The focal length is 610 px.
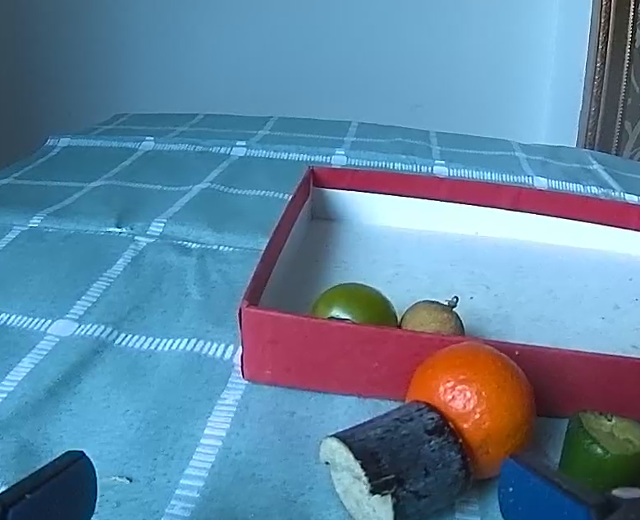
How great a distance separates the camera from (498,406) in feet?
0.57

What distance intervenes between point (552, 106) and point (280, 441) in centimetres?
87.2

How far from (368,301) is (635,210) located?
0.794 ft

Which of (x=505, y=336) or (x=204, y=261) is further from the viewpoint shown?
(x=204, y=261)

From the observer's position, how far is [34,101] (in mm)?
823

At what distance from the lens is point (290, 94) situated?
2.875 feet

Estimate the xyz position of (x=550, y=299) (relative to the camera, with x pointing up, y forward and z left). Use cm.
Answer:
(-2.0, 31.2, -12.4)

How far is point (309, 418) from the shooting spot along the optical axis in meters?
0.22

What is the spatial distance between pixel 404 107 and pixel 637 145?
0.39 meters

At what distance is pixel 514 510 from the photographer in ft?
0.41

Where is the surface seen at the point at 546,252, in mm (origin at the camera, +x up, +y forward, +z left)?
(7, 365, -142)

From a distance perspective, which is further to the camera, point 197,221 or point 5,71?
point 5,71

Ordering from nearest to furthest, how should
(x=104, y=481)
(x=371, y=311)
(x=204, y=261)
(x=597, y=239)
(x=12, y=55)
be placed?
1. (x=104, y=481)
2. (x=371, y=311)
3. (x=204, y=261)
4. (x=597, y=239)
5. (x=12, y=55)

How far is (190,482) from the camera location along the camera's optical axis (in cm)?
18.6

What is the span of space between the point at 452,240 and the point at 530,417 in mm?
204

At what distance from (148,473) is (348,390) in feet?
0.27

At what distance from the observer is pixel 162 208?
1.327 feet

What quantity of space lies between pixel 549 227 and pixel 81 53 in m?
0.71

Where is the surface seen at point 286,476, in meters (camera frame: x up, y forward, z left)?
(-0.071, 0.192, 0.011)

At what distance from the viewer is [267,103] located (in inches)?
34.55

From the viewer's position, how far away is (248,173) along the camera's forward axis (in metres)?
0.49

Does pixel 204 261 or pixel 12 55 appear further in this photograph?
pixel 12 55

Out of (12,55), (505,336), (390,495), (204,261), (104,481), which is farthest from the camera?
(12,55)
